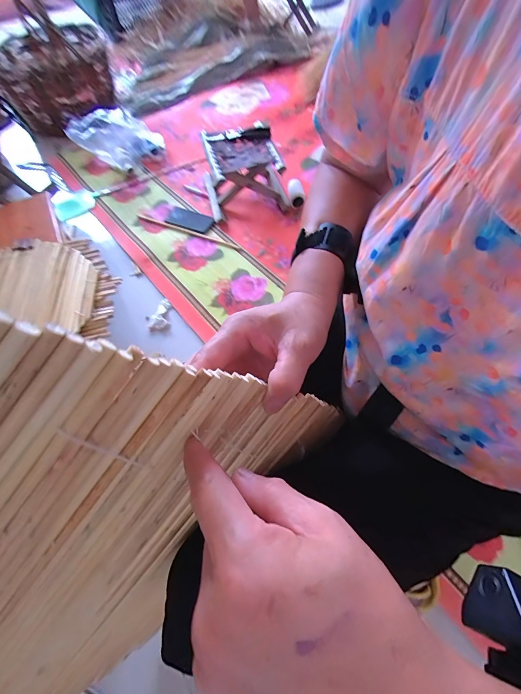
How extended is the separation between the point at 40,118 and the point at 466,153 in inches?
60.40

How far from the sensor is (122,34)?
140.1 centimetres

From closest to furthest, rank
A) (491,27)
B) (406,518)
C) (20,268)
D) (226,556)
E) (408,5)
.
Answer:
(226,556) → (491,27) → (408,5) → (406,518) → (20,268)

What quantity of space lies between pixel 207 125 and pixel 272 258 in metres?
0.807

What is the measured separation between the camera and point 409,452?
326mm

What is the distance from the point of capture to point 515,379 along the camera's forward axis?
0.195m

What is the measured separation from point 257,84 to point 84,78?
28.34 inches

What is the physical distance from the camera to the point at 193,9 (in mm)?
1514

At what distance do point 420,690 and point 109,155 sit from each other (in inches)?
53.47

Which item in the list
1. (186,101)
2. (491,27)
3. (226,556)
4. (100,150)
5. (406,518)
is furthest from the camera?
(186,101)

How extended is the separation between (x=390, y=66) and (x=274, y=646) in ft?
1.043

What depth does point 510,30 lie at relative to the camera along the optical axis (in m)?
0.144

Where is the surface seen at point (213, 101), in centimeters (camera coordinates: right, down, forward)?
(-20.2, -105.4, 133.0)

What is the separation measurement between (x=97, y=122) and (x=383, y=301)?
47.52 inches

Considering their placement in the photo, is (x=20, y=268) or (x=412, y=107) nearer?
(x=412, y=107)

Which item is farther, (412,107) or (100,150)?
(100,150)

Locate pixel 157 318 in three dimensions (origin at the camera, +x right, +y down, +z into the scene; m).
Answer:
(-0.277, -0.076, 0.833)

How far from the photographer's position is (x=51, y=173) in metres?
1.257

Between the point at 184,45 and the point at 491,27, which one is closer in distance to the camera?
the point at 491,27

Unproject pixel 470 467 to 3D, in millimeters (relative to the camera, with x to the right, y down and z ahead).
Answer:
(193, 110, 285)

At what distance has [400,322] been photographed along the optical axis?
0.251 metres

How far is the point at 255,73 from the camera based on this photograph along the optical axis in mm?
1466

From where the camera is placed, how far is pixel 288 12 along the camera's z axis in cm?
185.0
